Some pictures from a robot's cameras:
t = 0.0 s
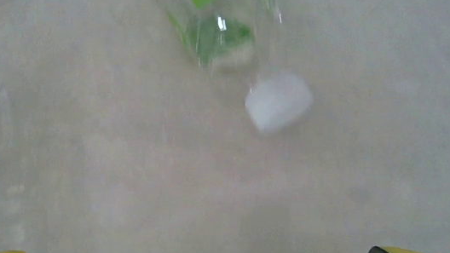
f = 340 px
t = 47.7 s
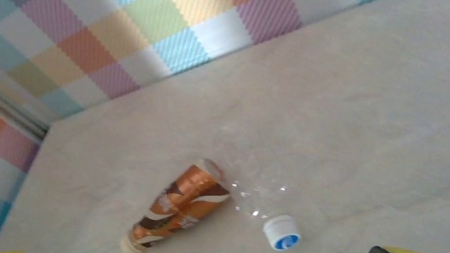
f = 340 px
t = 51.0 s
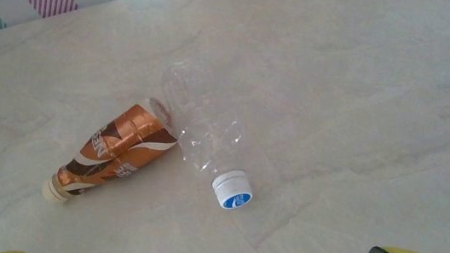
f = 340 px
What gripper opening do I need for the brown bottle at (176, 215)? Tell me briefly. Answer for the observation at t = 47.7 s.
Somewhere near 54 mm.
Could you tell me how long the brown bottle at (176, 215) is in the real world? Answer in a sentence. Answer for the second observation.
I'd say 159 mm.
